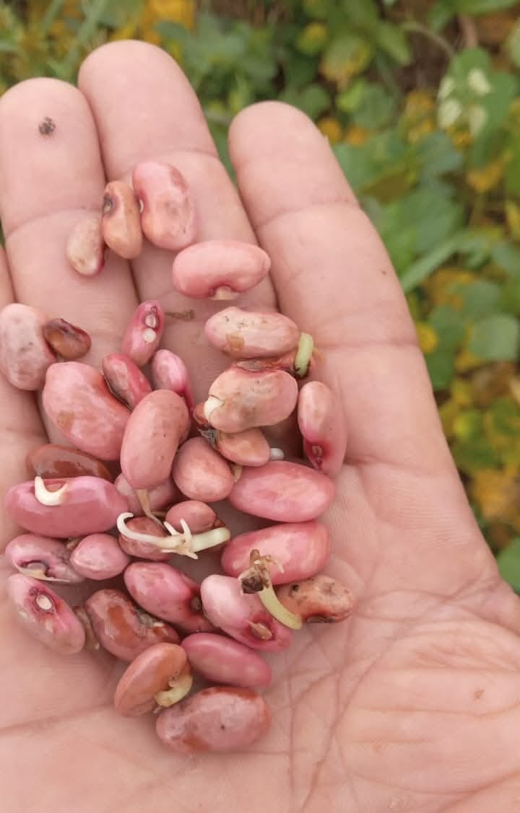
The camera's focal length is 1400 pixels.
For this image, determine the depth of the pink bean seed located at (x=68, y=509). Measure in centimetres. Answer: It's 20.8 cm away.
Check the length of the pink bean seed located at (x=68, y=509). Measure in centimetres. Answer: close to 1.8 cm
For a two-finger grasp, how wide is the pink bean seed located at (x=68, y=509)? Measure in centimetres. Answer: The pink bean seed located at (x=68, y=509): about 0.9 cm.
